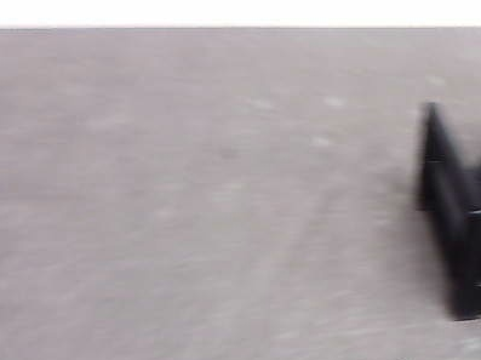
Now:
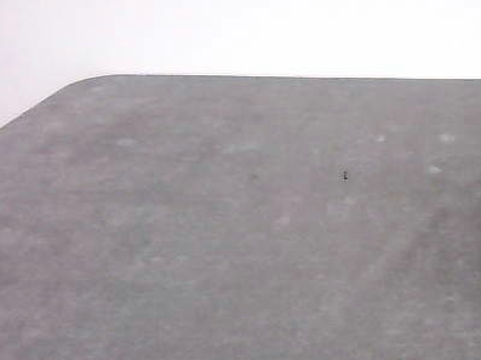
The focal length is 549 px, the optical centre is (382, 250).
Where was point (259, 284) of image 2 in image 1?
[142, 294]
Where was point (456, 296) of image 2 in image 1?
[347, 290]
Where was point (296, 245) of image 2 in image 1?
[179, 243]
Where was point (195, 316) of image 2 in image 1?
[73, 340]
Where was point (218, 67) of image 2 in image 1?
[75, 17]
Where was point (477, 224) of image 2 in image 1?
[367, 206]
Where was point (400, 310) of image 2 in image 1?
[292, 312]
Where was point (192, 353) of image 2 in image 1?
out of view
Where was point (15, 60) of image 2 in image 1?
out of view
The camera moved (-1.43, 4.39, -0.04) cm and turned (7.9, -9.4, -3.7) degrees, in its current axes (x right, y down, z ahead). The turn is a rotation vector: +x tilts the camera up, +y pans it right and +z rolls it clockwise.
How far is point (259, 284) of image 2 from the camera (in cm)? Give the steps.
Same point in image 1: (142, 294)
Lens distortion: small
Corrected for the turn = (142, 294) rotated by (-7.9, 9.4, 3.7) degrees = (235, 355)
Disparity in y = 355 - 284 = 71 px
Pixels from centre = 355 - 250 = 105 px
Depth = (focal length * move down - pixels from centre * move ahead) / disparity = (549 * 4.39 - 105 * (-0.04)) / 71 = (2410.11 - (-4.2)) / 71 = 2414.31 / 71 = 34.0 cm
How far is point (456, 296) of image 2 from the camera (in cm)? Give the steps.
Same point in image 1: (347, 290)
Lens distortion: small
Corrected for the turn = (347, 290) rotated by (-7.9, 9.4, 3.7) degrees = (433, 368)
Disparity in y = 368 - 296 = 72 px
Pixels from centre = 368 - 250 = 118 px
Depth = (focal length * move down - pixels from centre * move ahead) / disparity = (549 * 4.39 - 118 * (-0.04)) / 72 = (2410.11 - (-4.72)) / 72 = 2414.83 / 72 = 33.5 cm
